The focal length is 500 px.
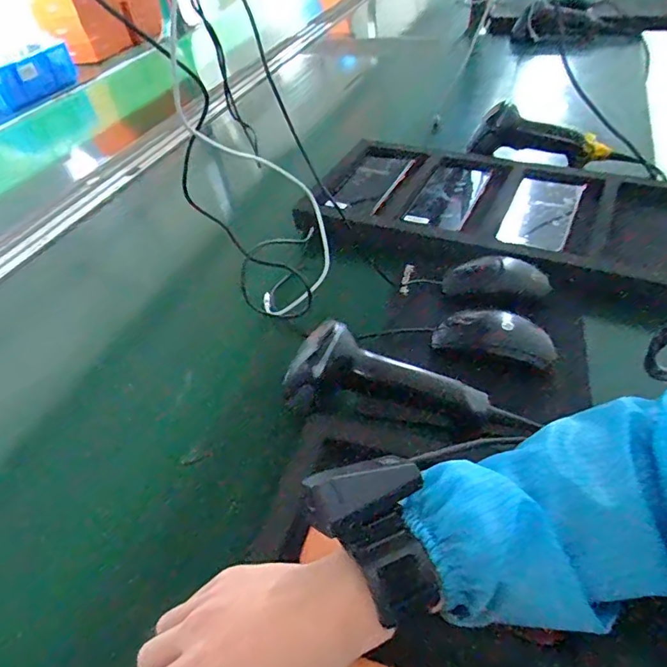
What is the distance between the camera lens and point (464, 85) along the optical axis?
4.182 feet

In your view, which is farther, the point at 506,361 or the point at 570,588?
the point at 506,361

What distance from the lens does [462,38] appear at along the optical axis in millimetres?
1214

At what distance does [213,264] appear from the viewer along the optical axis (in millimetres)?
679

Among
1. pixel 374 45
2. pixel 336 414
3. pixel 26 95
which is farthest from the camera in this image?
pixel 374 45

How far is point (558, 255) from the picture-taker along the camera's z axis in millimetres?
534

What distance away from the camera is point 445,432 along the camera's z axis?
0.408 metres

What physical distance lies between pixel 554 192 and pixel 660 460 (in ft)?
1.470

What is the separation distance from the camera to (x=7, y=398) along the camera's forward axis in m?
0.639

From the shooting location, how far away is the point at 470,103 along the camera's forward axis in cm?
126.4

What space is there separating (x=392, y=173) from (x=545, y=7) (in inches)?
24.84

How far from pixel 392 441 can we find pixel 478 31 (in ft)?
3.661

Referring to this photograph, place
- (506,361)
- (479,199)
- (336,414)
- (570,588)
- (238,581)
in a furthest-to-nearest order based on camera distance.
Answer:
1. (479,199)
2. (506,361)
3. (336,414)
4. (238,581)
5. (570,588)

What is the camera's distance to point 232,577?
0.977 ft

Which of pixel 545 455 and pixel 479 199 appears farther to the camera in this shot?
pixel 479 199

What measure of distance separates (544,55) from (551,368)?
0.934 meters

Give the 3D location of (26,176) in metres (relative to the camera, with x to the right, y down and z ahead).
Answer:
(-0.789, -0.405, 1.280)

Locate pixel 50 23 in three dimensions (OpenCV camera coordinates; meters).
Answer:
(-0.768, -0.841, 1.349)

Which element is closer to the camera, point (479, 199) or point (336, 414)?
point (336, 414)

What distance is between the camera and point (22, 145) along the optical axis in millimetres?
1248

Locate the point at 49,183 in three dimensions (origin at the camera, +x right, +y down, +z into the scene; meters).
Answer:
(-0.737, -0.390, 1.292)

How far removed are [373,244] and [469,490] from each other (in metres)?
0.367

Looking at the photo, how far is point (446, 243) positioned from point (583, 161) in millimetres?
290
